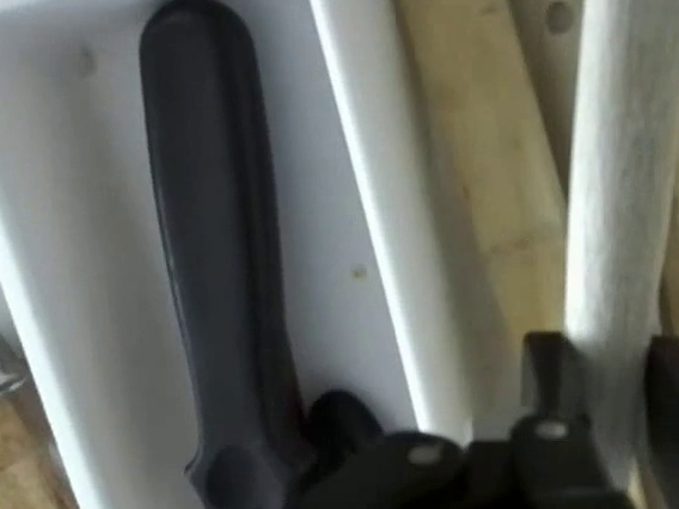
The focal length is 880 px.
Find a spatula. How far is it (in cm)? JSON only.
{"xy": [636, 134], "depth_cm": 14.4}
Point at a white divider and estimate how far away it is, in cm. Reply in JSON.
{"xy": [389, 212], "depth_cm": 20.3}
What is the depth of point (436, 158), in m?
0.218
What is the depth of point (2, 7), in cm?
20.2
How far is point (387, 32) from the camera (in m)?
0.204
